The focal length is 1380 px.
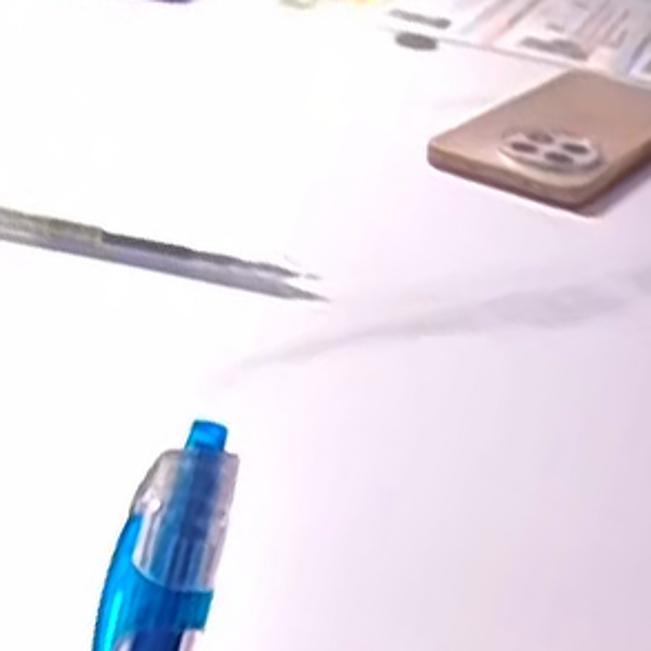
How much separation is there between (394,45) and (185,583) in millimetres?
627

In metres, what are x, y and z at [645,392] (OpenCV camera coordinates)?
(0.118, 0.025, 0.506)

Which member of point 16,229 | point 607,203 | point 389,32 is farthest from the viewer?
point 389,32

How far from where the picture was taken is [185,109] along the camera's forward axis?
0.83 metres

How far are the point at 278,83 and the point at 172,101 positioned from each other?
6.6 centimetres

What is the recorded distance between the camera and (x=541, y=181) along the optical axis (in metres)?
0.60

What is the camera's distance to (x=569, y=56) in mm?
787

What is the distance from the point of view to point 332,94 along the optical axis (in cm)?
79.9

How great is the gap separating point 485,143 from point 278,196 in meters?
0.26

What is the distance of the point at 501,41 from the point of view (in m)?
0.77

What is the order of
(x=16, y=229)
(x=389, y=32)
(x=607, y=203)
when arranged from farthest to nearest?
(x=389, y=32) → (x=607, y=203) → (x=16, y=229)

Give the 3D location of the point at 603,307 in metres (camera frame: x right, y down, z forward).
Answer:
(0.103, -0.007, 0.510)

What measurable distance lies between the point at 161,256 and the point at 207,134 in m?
0.34

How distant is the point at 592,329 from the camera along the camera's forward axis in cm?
50.3

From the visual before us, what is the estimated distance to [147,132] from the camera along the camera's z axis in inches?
33.21

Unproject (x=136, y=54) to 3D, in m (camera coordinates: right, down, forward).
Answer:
(-0.111, -0.160, 0.829)

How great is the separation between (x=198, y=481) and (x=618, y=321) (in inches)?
14.23

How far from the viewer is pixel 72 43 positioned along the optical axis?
83.9 cm

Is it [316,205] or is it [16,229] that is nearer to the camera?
[16,229]

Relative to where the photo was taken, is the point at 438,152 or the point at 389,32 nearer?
the point at 438,152

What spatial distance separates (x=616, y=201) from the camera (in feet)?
1.98

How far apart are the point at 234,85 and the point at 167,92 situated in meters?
0.04

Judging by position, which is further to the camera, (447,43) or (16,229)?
(447,43)
